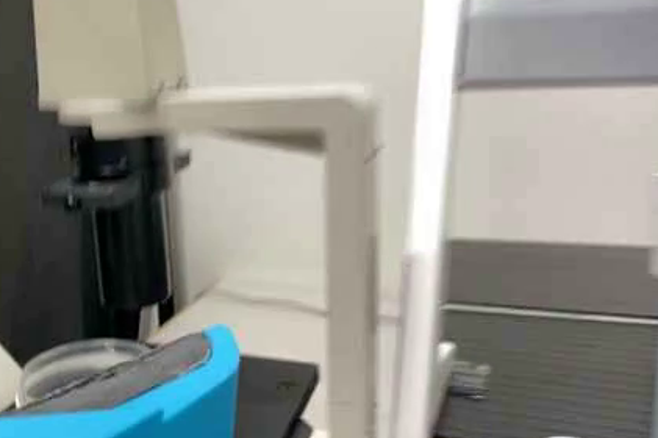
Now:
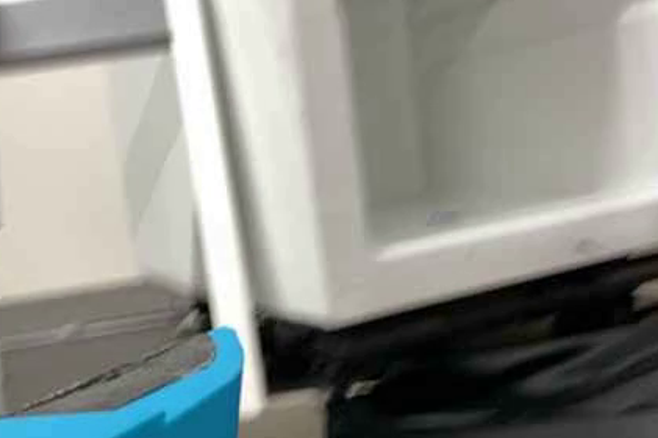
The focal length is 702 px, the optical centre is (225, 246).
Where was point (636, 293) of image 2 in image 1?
out of view
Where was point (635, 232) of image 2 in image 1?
out of view
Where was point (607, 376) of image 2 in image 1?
out of view
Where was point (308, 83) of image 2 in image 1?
out of view
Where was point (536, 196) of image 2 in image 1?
out of view
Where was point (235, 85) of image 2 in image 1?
out of view
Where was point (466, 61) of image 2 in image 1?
out of view
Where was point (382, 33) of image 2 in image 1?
out of view
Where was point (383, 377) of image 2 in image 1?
out of view
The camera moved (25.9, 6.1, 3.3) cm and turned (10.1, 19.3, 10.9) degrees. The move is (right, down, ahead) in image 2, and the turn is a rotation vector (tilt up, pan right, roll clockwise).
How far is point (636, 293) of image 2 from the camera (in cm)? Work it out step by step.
In image 1: out of view, so can't triangulate
Depth by eye ≈ 51.2 cm
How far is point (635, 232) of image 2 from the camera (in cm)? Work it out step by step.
In image 1: out of view, so can't triangulate
Depth by eye ≈ 46.1 cm
